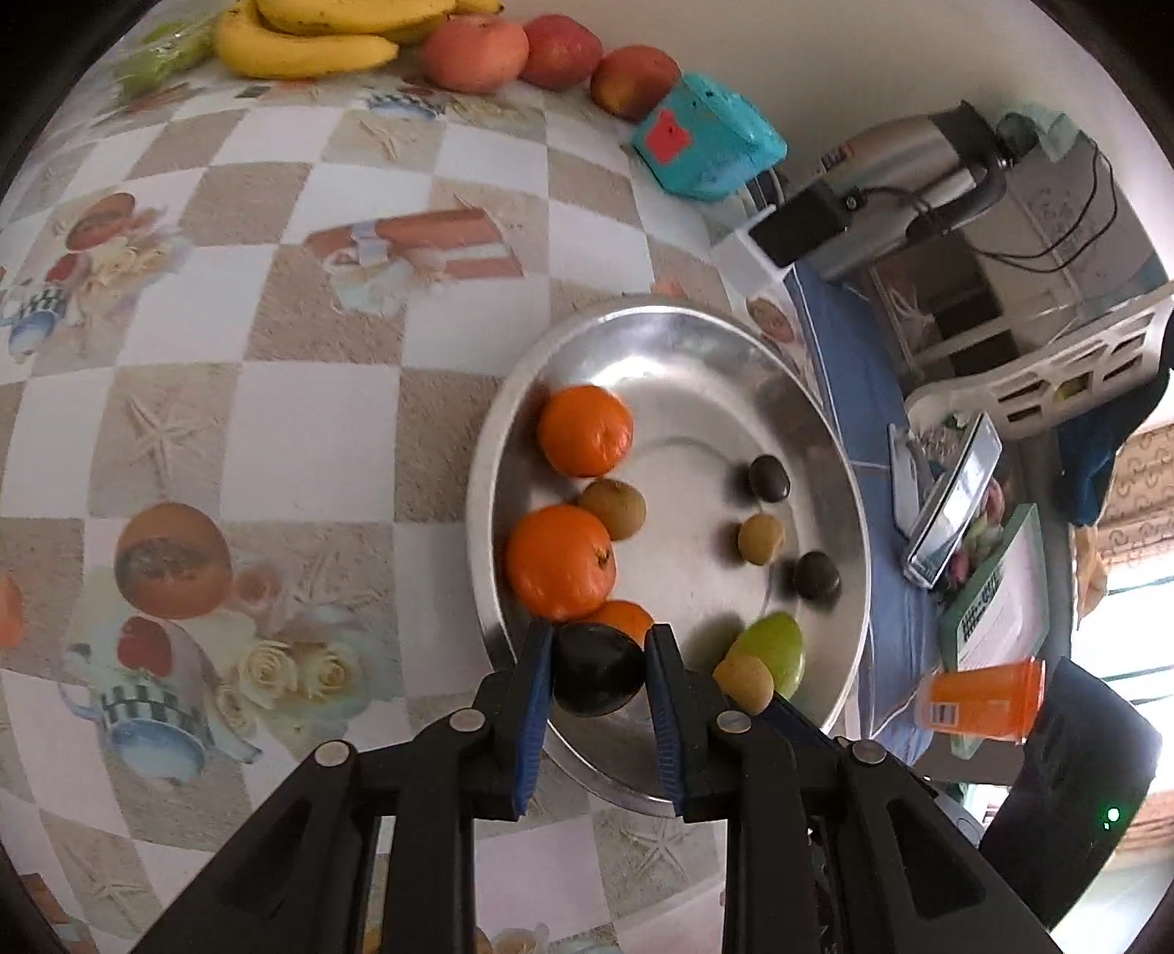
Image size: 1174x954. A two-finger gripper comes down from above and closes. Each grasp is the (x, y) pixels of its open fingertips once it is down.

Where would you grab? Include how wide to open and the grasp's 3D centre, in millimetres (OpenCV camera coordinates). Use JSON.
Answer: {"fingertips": [[740, 498], [755, 586]], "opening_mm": 47, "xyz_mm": [80, 13, 225]}

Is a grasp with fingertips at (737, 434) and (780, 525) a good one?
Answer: Yes

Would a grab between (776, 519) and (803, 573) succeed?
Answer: No

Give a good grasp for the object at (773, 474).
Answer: [[739, 454], [776, 509]]

